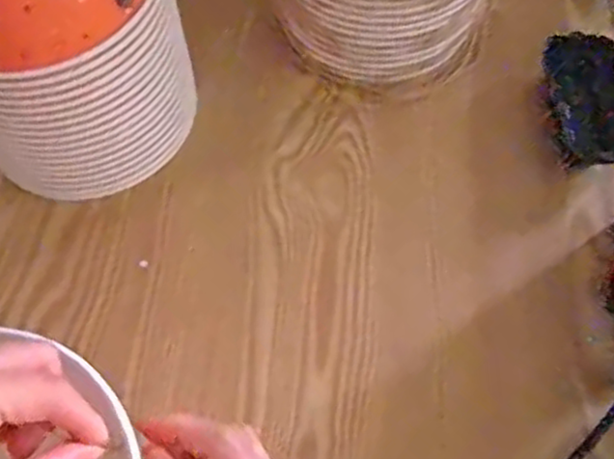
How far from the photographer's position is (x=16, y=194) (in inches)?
20.77

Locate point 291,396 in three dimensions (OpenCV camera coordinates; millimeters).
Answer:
(-10, 105, 450)

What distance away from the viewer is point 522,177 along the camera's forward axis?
530mm

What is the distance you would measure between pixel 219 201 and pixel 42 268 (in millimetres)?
132

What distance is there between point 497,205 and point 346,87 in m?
0.148

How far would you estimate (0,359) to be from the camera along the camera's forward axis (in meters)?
0.284

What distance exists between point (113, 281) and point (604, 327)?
0.321 m

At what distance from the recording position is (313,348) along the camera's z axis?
0.465 m

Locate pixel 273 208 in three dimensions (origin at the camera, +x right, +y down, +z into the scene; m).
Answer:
(-0.024, -0.015, 0.512)

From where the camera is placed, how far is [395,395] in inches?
17.60

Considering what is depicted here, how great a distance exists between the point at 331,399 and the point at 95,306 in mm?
170

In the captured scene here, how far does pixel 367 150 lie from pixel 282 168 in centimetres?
6.6

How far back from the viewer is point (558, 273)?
0.486 meters

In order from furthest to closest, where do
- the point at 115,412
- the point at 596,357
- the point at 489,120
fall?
1. the point at 489,120
2. the point at 596,357
3. the point at 115,412

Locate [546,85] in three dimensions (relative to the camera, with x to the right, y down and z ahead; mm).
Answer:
(180, -109, 551)

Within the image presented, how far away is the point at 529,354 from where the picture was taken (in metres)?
0.455

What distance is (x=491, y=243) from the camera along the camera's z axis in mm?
505

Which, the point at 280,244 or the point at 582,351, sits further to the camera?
the point at 280,244

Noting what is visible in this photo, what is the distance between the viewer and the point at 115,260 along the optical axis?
0.495m

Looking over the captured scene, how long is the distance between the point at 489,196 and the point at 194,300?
0.732ft

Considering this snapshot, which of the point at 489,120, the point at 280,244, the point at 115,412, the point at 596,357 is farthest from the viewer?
the point at 489,120

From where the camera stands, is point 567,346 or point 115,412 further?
point 567,346

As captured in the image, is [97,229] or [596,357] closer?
[596,357]
